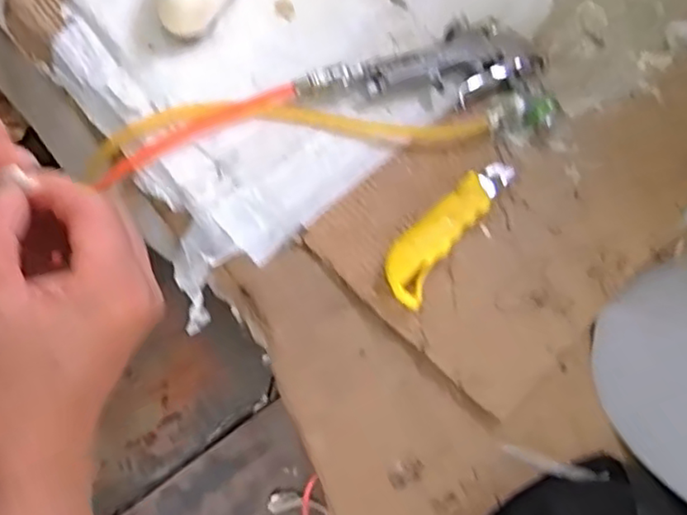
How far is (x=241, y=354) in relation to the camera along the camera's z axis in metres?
1.208

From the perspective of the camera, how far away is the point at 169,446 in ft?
3.795

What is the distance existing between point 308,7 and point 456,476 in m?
0.435

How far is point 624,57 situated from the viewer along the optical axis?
2.023ft

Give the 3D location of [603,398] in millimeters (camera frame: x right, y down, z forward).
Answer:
(198, 107, 492)

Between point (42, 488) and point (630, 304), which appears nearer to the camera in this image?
point (42, 488)

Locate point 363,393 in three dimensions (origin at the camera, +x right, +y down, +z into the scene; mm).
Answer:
(15, 103, 492)

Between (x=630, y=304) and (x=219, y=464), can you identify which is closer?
(x=630, y=304)

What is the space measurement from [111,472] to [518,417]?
2.918 feet

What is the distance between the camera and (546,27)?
0.626 metres

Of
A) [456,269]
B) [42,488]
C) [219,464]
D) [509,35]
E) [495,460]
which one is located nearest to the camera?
[42,488]

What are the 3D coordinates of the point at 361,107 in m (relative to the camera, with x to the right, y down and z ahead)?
(0.016, -0.132, 0.570)

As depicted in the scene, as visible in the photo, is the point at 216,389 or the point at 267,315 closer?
the point at 267,315

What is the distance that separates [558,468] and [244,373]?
80.2cm

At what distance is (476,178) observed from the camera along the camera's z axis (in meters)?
0.547

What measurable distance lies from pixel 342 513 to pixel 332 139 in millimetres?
301

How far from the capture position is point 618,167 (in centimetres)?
56.5

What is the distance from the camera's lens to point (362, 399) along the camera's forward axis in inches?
19.30

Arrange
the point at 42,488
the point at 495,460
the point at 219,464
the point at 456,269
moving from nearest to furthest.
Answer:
the point at 42,488
the point at 495,460
the point at 456,269
the point at 219,464

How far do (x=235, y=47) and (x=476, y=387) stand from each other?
36.1 cm

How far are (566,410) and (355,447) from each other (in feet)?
0.535

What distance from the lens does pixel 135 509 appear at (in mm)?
1112

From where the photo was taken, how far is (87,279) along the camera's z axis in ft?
0.788
